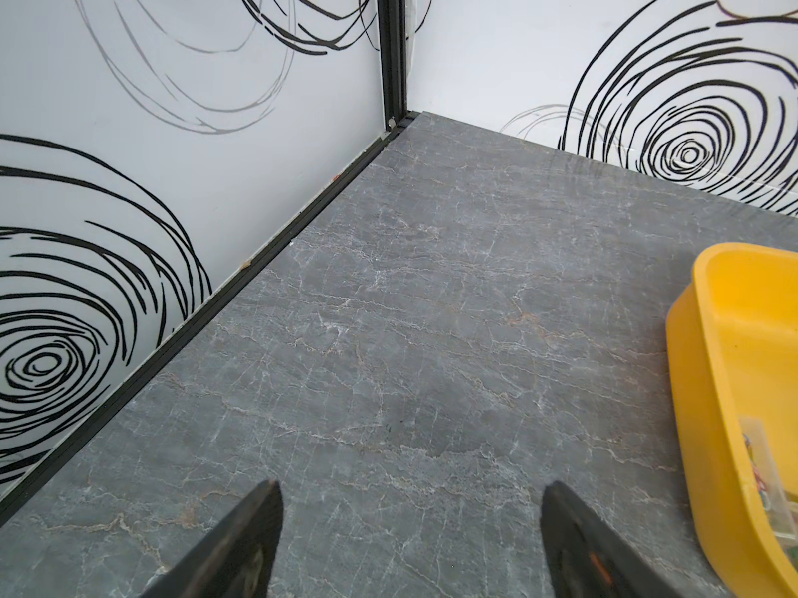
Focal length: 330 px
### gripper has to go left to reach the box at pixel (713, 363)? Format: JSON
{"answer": false}

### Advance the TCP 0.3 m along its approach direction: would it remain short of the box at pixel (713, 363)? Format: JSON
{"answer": false}

